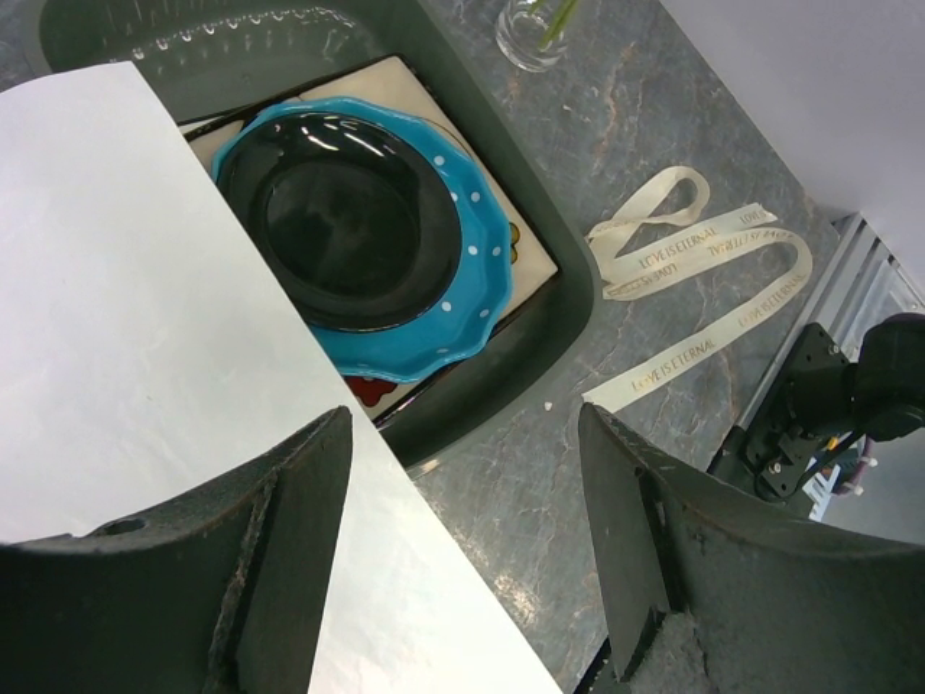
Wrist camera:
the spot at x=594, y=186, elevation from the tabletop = 0 cm
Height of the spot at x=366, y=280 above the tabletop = 6 cm
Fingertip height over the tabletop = 24 cm
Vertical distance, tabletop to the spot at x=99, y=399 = 4 cm
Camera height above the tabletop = 38 cm
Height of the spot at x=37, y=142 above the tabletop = 6 cm
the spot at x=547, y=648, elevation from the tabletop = 0 cm
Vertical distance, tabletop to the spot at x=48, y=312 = 5 cm
